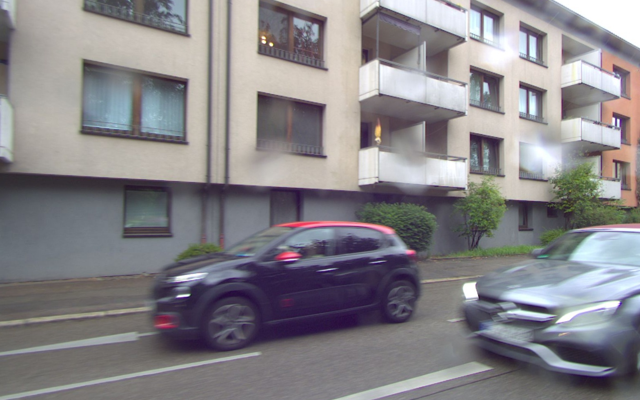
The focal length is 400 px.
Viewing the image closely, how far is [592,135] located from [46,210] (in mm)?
23293

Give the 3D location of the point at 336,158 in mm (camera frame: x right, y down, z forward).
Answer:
(560, -1300, 13267)

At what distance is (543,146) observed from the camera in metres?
19.7

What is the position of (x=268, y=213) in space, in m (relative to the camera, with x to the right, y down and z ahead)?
(-1.64, 0.42, 13.02)

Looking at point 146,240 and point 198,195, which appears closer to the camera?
point 146,240

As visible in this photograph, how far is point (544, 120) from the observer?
771 inches

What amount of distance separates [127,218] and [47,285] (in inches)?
94.8

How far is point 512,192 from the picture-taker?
18155 millimetres

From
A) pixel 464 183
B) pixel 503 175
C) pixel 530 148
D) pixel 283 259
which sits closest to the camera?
pixel 283 259

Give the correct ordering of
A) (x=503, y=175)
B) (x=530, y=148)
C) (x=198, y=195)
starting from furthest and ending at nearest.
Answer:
1. (x=530, y=148)
2. (x=503, y=175)
3. (x=198, y=195)

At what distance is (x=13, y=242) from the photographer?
931 centimetres

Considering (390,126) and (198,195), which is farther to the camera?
(390,126)

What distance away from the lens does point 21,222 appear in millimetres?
9405

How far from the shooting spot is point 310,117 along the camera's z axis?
1316 cm

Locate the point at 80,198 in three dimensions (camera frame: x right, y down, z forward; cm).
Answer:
(-572, -3, 998)

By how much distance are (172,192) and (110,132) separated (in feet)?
6.66

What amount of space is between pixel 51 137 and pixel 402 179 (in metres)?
9.66

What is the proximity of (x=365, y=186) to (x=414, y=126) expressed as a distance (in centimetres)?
280

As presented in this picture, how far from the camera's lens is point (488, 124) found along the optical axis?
17413mm

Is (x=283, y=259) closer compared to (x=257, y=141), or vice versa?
(x=283, y=259)

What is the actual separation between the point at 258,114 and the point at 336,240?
7.45 meters

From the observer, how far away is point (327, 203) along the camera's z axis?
44.4 ft

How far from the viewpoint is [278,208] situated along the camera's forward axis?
43.3ft
